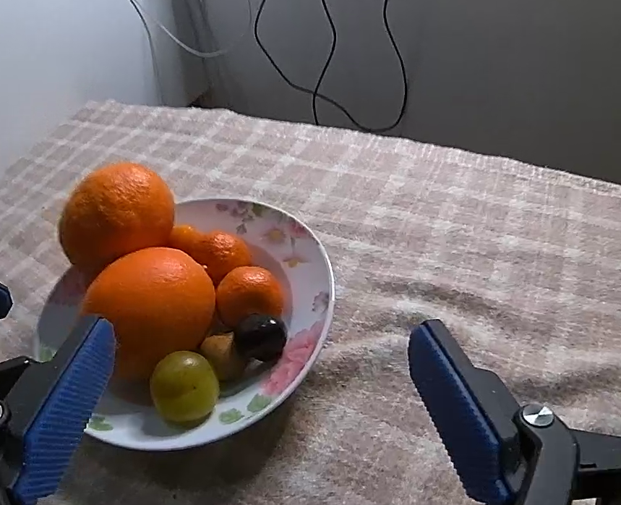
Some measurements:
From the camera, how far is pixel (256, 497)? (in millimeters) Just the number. 186
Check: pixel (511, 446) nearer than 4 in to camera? Yep.
